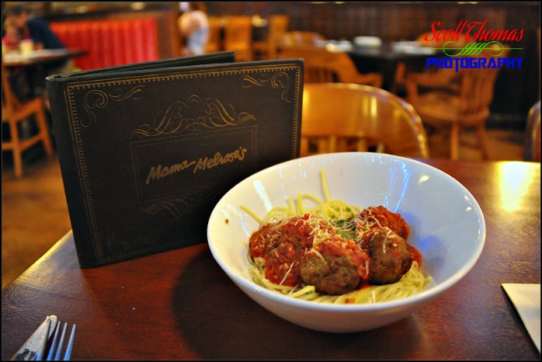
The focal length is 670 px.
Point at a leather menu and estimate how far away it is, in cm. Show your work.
Location: (165, 145)
Edge pixels: (67, 196), (300, 75)
Size in pixels = sqrt((300 - 67)^2 + (196 - 75)^2) = 263 px
Real size: about 24.8 cm
Depth = focal length * real size / size in pixels = 670 * 24.8 / 263 = 63.2 cm
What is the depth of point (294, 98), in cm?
67.5
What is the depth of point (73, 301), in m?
0.584
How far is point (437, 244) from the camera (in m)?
0.601
